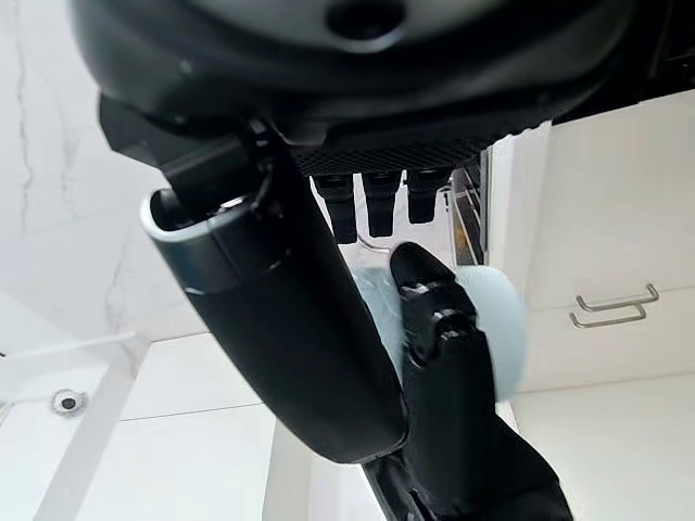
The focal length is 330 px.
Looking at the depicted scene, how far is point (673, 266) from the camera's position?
20.38 inches

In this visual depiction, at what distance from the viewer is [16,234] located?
103.5 cm

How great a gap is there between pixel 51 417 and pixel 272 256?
1.798m

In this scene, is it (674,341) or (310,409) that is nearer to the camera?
(310,409)

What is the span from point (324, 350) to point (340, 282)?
0.053ft

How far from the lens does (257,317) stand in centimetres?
7.2

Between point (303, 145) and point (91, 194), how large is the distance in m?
1.175

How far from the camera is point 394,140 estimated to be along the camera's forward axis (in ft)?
0.218

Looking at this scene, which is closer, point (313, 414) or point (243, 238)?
point (243, 238)

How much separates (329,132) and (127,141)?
38 millimetres

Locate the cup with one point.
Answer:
(497, 314)

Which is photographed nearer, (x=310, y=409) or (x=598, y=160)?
(x=310, y=409)

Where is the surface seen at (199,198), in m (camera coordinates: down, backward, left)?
(-0.014, -0.064, 0.029)

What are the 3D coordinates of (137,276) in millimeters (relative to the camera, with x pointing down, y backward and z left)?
(19, -1176, 751)

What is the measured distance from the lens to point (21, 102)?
2.605ft

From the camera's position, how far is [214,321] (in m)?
0.075

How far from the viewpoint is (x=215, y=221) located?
0.207 ft

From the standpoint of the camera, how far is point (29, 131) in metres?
0.838
